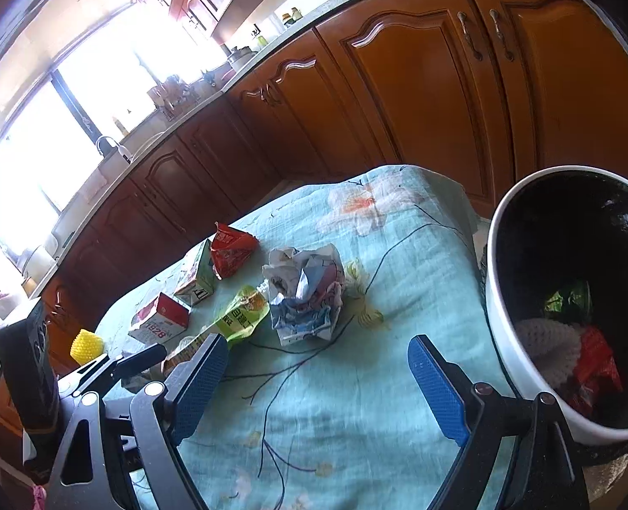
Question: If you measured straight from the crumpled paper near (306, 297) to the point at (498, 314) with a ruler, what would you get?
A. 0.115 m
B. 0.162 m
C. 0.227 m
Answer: A

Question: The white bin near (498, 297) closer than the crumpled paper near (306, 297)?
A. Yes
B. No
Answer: A

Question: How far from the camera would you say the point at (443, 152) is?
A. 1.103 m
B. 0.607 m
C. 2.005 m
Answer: B

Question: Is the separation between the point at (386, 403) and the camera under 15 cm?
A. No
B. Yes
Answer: B

